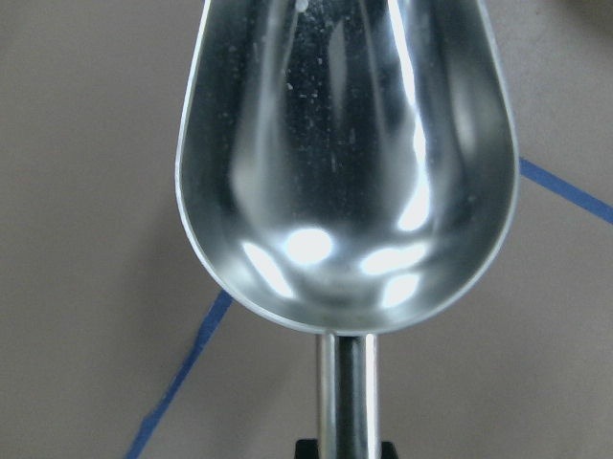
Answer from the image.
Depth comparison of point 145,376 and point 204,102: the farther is point 145,376.
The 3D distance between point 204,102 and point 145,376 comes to 0.19 meters.
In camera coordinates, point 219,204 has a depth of 0.14 meters.
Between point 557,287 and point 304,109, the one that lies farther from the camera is point 557,287.
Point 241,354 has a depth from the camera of 0.28 meters.
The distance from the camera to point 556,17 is 0.30 meters.
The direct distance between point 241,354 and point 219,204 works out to 0.16 meters.
